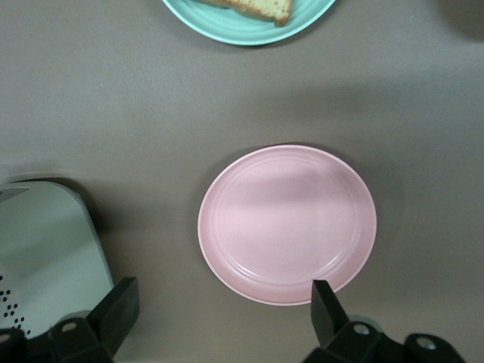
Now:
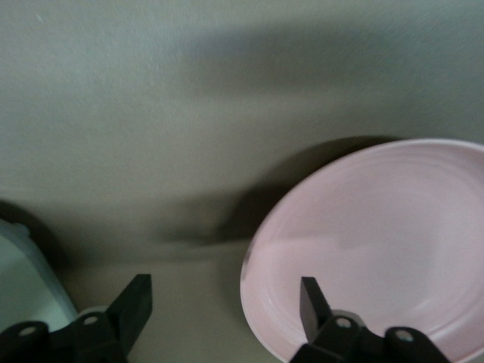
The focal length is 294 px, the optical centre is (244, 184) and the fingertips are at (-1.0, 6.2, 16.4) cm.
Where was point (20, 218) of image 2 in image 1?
[76, 188]
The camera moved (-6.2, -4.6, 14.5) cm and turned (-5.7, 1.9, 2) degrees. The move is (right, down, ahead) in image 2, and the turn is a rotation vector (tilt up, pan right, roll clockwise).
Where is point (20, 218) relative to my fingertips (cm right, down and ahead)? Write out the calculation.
In image 1: (76, 188)
Lens distortion: small
Corrected for the turn = (76, 188) rotated by (5.7, -1.9, -2) degrees = (62, 165)
Parallax in y = 165 - 218 = -53 px
Pixels from centre = 165 - 184 = -19 px
Depth = (focal length * move down - pixels from centre * move ahead) / parallax = (294 * (-4.6) - (-19) * 14.5) / (-53) = (-1352.4 - (-275.5)) / (-53) = -1076.9 / (-53) = 20.3 cm
Right of the camera: about -15.7 cm
Down from the camera: about 2.3 cm
Offset = (right, down, depth) - fingertips = (-15.7, 2.3, 20.3) - (-1.0, 6.2, 16.4) = (-14.7, -3.9, 3.9) cm
If I closed now, would that point be between the fingertips? no
